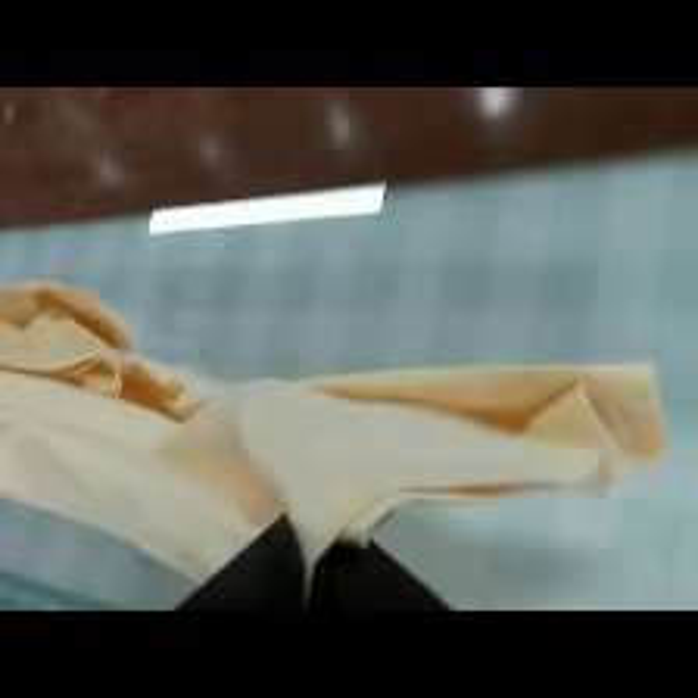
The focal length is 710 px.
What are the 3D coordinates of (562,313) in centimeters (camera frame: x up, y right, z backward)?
(5.3, 18.6, -51.1)

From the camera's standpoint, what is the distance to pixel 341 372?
586 mm

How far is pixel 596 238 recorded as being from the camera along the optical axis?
0.51 m

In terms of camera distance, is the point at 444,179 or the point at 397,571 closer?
the point at 397,571

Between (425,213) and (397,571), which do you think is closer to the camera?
(397,571)

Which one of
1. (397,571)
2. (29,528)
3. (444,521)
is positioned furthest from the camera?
(29,528)

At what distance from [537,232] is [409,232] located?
0.340ft

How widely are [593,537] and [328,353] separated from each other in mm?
247

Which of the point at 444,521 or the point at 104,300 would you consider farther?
the point at 104,300

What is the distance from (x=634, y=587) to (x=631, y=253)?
22.4cm

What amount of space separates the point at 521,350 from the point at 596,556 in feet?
0.49

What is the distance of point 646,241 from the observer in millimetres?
494

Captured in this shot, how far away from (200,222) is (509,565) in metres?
0.44

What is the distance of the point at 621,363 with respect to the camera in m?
0.48

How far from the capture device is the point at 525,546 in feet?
1.59

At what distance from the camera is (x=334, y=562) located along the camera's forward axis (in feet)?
0.52

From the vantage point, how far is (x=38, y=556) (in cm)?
69.8

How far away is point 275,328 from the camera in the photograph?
0.63 m

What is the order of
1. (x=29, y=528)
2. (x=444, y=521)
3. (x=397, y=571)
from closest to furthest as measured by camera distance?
(x=397, y=571) < (x=444, y=521) < (x=29, y=528)

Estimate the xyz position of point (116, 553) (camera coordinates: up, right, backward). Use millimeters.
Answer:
(-151, -170, -652)

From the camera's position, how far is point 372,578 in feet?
0.47

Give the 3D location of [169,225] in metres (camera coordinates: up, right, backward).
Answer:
(0.168, -0.138, -0.741)

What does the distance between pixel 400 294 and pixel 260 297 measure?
0.14 metres
